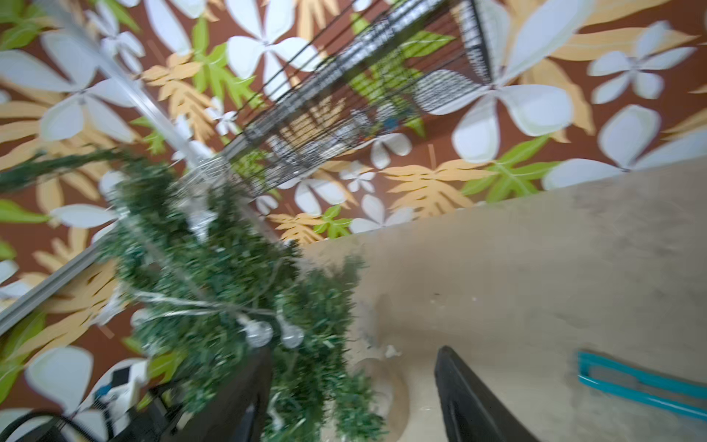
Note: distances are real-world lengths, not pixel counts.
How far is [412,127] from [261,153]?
430mm

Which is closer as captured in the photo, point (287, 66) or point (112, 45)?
point (287, 66)

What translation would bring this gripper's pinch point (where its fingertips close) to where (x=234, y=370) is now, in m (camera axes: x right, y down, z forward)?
(-0.100, 0.068, 0.114)

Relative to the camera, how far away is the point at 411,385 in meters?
0.379

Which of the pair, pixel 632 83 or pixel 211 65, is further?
pixel 211 65

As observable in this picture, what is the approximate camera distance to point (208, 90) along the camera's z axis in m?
0.636

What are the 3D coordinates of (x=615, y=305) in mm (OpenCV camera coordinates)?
(328, 99, 309)

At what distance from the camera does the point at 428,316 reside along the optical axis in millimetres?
440

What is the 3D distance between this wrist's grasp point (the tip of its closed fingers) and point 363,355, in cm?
40.9

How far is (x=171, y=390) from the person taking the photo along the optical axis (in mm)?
395

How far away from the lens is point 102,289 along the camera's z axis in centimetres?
60.0

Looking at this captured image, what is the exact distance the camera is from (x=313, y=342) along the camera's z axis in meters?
0.226

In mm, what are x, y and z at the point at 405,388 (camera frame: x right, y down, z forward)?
(80, 235, 371)

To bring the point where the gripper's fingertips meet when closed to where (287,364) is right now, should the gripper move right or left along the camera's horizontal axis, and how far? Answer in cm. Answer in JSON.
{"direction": "left", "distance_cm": 5.9}

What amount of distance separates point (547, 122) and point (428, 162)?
0.702 ft

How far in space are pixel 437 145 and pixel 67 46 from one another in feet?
3.126

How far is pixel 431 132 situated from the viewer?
0.514 meters

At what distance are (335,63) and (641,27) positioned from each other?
43.5 cm

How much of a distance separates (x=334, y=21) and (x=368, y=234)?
47.9 centimetres

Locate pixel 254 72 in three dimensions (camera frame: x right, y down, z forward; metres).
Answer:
(-0.219, -0.310, 0.558)

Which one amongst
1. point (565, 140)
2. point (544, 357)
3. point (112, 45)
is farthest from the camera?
point (112, 45)

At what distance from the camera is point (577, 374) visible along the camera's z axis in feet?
0.933

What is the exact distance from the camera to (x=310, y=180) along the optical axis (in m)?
0.725

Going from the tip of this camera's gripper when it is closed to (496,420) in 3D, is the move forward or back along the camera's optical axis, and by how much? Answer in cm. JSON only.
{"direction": "back", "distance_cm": 3.3}

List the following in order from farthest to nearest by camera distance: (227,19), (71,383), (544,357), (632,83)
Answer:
(71,383) > (227,19) > (632,83) > (544,357)

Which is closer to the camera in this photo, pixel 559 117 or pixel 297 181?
pixel 559 117

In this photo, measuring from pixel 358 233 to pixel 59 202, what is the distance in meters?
0.728
